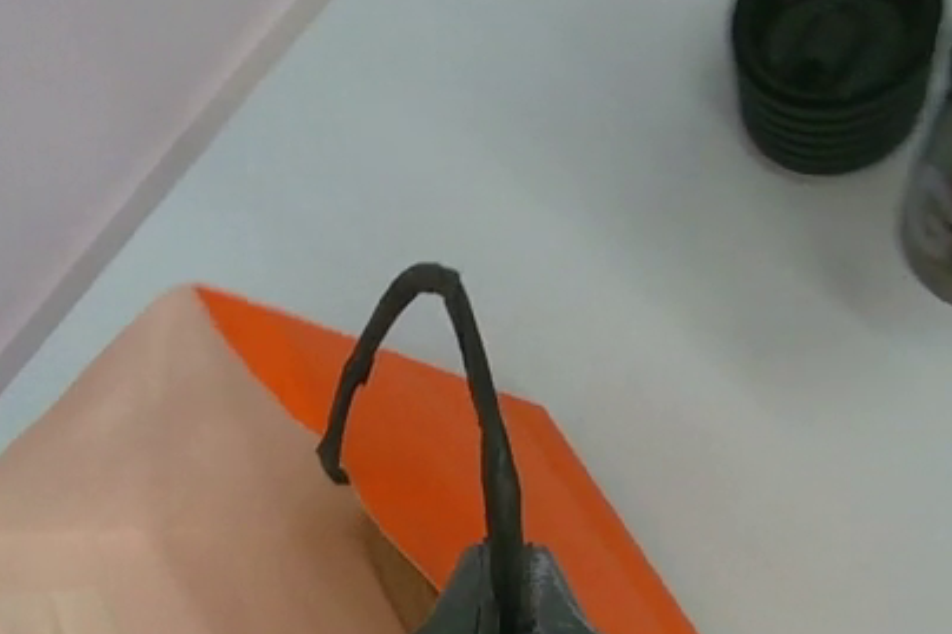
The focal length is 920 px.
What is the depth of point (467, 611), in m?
0.107
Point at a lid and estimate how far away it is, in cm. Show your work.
Pixel: (837, 12)
Edge pixels: (734, 49), (934, 49)
Size in the image = 934 - 734 = 200 px
True size ≈ 8.2 cm
Distance = focal length · true size / size in the image = 920 · 8.2 / 200 = 37.7 cm
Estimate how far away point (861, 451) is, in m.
0.438
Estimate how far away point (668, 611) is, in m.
0.433
